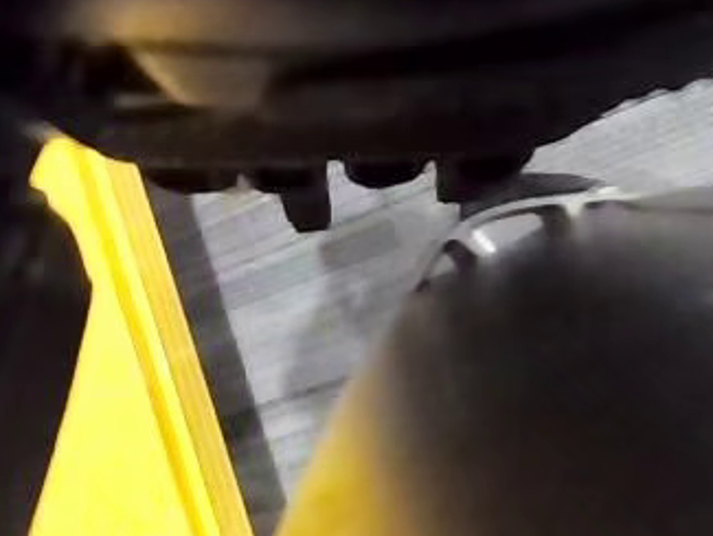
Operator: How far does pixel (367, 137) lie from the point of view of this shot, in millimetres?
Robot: 72 millimetres
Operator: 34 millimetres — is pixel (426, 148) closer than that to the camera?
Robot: No
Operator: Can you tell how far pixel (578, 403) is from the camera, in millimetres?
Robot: 92 millimetres
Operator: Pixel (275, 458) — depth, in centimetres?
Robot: 68.7 centimetres
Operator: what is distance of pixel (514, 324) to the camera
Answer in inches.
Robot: 4.6 inches
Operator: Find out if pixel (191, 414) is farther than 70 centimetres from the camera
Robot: No
